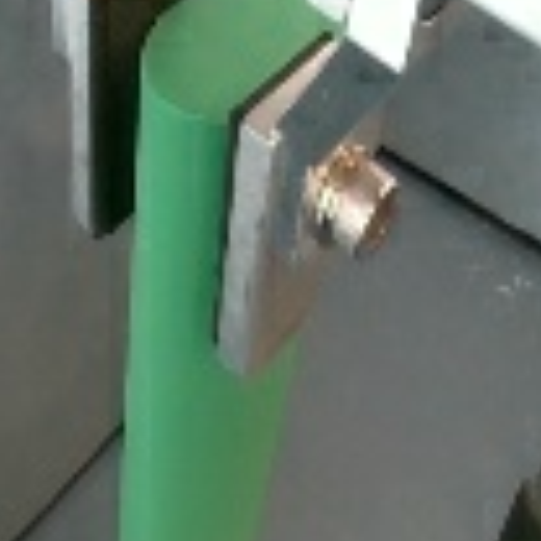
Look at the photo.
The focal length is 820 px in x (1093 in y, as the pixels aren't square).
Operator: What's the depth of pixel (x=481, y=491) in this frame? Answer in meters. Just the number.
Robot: 0.507
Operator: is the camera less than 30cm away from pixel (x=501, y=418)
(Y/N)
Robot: N
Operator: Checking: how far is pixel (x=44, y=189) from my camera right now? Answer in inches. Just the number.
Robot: 19.0
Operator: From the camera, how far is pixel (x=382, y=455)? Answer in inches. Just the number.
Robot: 20.3
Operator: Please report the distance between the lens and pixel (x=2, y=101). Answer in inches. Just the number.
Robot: 18.5
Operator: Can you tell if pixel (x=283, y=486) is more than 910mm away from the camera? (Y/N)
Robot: N
